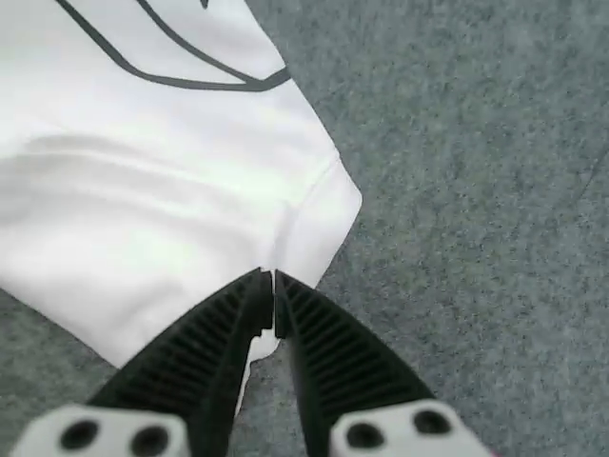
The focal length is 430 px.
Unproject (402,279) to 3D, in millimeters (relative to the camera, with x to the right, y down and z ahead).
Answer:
(48, 26, 202)

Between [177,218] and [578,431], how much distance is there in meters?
0.26

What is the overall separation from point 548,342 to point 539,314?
0.063ft

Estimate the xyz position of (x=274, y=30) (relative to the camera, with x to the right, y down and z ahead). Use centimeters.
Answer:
(-0.9, -7.3, 16.5)

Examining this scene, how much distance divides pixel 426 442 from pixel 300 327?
0.04 metres

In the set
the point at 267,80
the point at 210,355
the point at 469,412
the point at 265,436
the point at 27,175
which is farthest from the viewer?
the point at 469,412

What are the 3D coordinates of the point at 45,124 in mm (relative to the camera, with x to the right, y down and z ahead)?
(-86, -34, 147)

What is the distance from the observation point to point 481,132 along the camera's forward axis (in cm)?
19.7

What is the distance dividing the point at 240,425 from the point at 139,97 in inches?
5.72

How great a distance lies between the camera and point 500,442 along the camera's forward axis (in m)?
0.24

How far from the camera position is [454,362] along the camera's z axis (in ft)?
0.72

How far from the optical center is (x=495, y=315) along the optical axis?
22.1cm

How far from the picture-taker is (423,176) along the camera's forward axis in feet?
0.64

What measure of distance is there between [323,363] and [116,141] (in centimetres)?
10.7

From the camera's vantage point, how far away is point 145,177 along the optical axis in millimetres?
155

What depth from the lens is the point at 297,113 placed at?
172 millimetres

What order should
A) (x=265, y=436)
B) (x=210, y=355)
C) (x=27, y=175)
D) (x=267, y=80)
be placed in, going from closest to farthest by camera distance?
(x=210, y=355) < (x=27, y=175) < (x=267, y=80) < (x=265, y=436)

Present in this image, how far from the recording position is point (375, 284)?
0.652 ft

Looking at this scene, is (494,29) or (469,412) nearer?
(494,29)

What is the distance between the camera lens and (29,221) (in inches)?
5.83

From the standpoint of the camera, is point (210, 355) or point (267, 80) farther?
point (267, 80)

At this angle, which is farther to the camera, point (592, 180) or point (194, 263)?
point (592, 180)

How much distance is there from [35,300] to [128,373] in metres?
0.09
